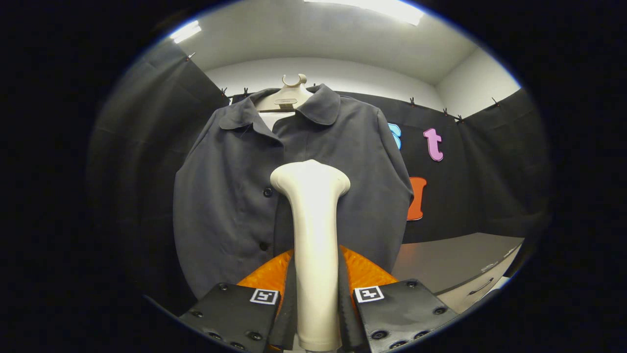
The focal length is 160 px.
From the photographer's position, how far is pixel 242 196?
0.237m

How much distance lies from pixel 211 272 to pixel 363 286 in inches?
10.95

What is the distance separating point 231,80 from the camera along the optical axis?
1.568 meters

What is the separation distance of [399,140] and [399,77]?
1.638 m

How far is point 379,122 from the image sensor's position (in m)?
0.274

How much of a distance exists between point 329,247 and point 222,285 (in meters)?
0.085

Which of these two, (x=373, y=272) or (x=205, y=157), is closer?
(x=373, y=272)

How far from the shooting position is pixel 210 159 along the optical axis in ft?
0.822

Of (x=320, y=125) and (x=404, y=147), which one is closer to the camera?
(x=320, y=125)

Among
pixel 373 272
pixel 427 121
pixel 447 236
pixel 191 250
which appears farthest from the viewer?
pixel 427 121

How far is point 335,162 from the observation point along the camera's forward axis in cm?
25.4

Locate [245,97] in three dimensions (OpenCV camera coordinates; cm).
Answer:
(-67.1, -89.5, 116.4)

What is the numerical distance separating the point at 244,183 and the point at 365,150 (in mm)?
216

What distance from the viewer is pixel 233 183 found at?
0.243 metres

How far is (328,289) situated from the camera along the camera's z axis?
0.088 m

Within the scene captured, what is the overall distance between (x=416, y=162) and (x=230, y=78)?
8.585 ft

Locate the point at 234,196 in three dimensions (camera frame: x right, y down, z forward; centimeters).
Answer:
(-13.8, 2.6, 23.8)

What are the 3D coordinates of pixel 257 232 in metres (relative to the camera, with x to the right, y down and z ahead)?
(-0.094, 0.087, 0.224)

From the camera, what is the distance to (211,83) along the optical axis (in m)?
0.754

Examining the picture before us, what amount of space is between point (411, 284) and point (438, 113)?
1.644 meters

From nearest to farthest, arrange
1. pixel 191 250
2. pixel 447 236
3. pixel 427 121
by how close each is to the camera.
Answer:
pixel 191 250, pixel 447 236, pixel 427 121

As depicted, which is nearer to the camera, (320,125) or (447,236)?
(320,125)

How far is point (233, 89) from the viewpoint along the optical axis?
1.528 meters
